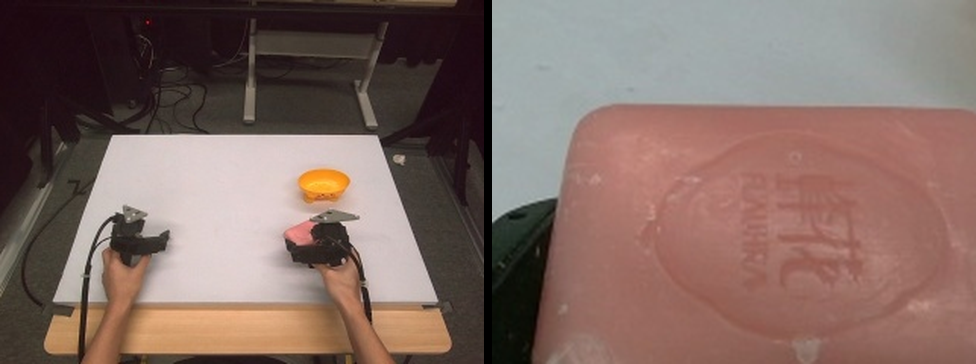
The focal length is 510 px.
distance between the pink soap bar at pixel (797,268) and the spot at (698,55) = 0.13 meters
farther from lens, the spot at (535,286) or the spot at (913,15) = The spot at (913,15)
the pink soap bar at pixel (797,268) vs the spot at (698,55) farther = The spot at (698,55)
the spot at (797,154) z distance from camera = 0.08 meters
viewer distance to the spot at (663,334) = 0.07 meters
the spot at (807,185) z-depth = 0.08 meters
camera range to the spot at (519,294) = 0.08 meters
